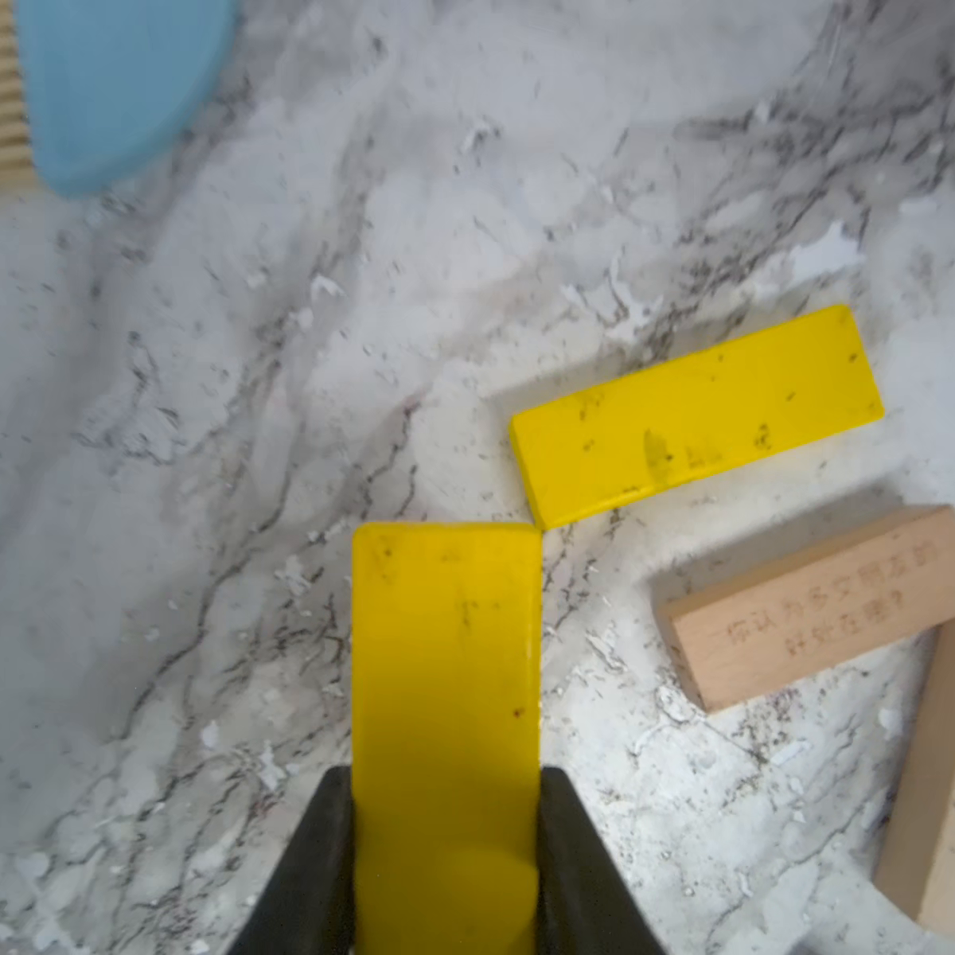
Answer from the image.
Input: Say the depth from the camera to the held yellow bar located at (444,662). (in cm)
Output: 7.5
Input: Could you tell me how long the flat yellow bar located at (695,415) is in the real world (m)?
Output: 0.092
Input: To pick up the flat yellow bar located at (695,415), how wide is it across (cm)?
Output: 2.9
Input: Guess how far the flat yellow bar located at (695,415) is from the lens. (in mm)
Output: 137
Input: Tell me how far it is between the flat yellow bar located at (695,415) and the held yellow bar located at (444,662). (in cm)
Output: 9.9
